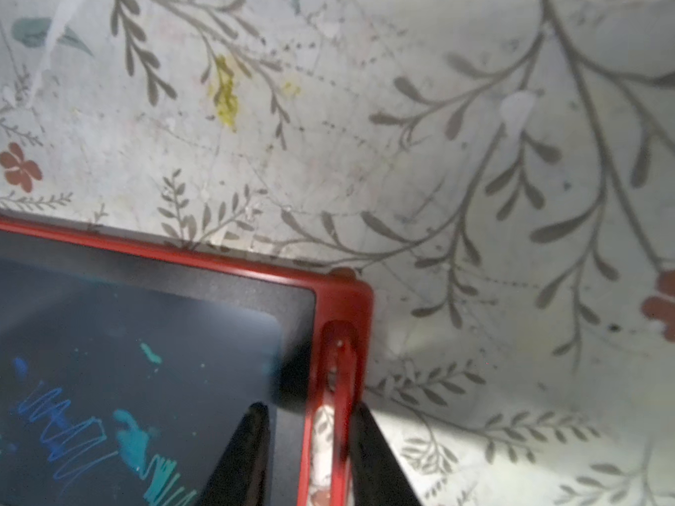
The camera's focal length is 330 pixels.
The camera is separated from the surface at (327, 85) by 7.5 cm.
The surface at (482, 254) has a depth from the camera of 8.4 cm.
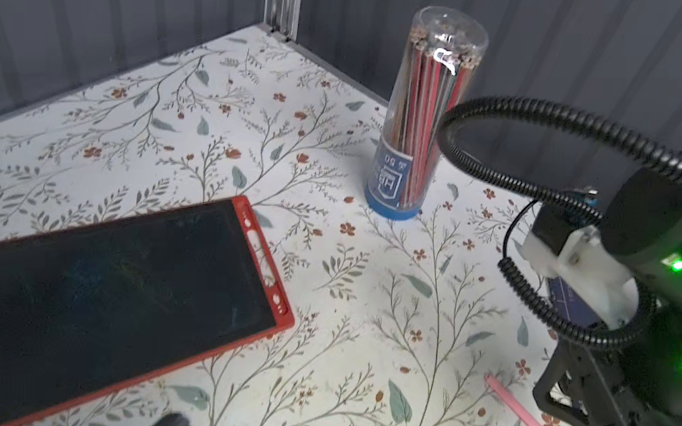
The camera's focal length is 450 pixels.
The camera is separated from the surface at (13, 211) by 42.3 cm.
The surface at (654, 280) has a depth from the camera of 17.8 cm.
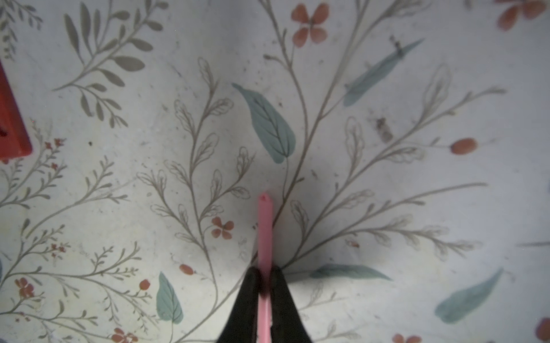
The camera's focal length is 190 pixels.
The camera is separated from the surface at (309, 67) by 7.2 cm.
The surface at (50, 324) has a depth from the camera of 13.5 cm.
